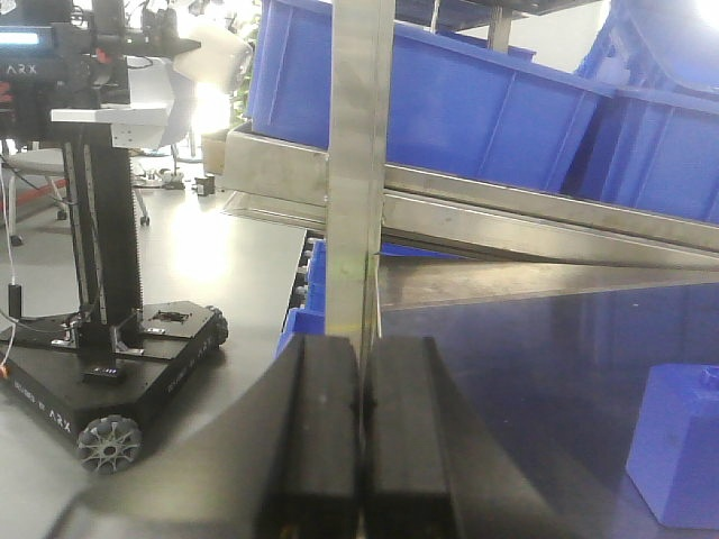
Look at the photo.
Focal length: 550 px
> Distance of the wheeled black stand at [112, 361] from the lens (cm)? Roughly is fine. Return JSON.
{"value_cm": 145}
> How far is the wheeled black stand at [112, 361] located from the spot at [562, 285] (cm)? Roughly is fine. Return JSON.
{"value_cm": 122}
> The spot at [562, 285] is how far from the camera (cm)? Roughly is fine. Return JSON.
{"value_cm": 60}
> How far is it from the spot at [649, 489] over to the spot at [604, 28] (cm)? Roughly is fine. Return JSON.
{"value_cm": 79}
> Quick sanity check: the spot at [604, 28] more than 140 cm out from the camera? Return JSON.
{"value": false}
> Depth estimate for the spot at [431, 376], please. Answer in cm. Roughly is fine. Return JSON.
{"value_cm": 9}
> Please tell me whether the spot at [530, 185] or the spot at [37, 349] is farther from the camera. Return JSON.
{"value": "spot at [37, 349]"}
